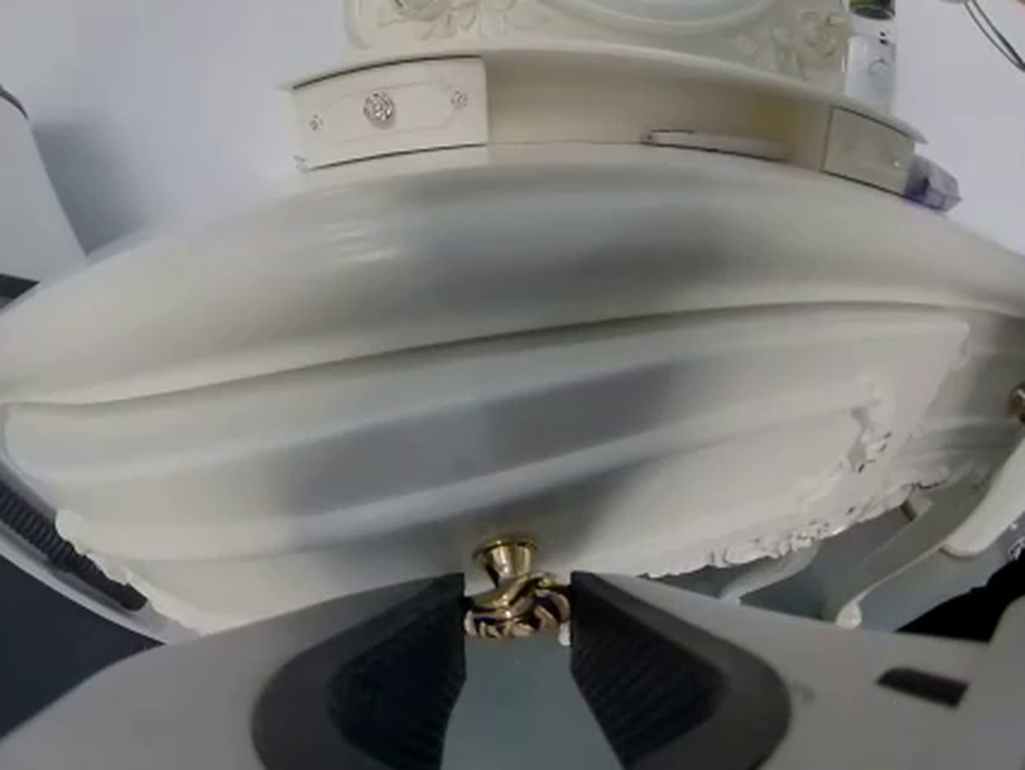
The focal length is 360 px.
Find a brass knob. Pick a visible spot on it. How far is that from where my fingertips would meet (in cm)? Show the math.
Where the fingertips would meet: pixel (538, 565), depth: about 11.0 cm
Brass knob: pixel (508, 590), depth: about 8.5 cm
Ahead = object depth - fingertip depth = 8.5 - 11.0 = -2.5 cm
Right of the fingertips: about -0.9 cm
Down from the fingertips: about -0.5 cm
Total distance = sqrt(ahead^2 + right^2 + down^2) = sqrt((-2.5)^2 + (-0.9)^2 + (-0.5)^2) = 2.7 cm
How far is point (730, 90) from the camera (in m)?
0.309
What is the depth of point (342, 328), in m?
0.064
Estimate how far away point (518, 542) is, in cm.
9.4
